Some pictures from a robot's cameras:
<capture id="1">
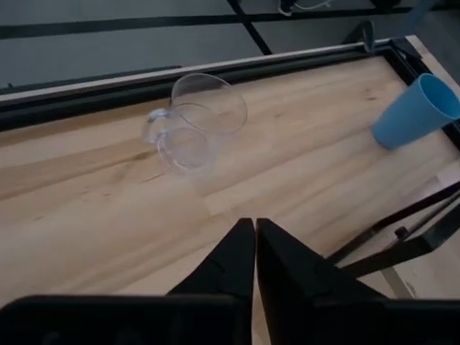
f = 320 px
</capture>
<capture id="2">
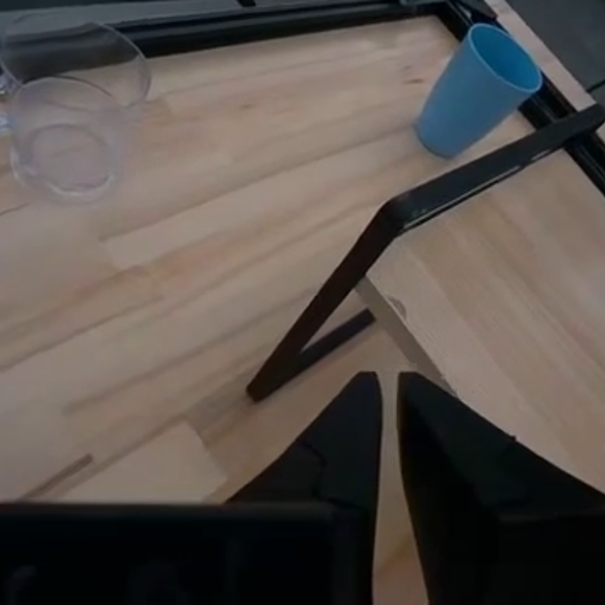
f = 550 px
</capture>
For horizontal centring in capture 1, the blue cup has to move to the left.
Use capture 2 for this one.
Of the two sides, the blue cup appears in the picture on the right.
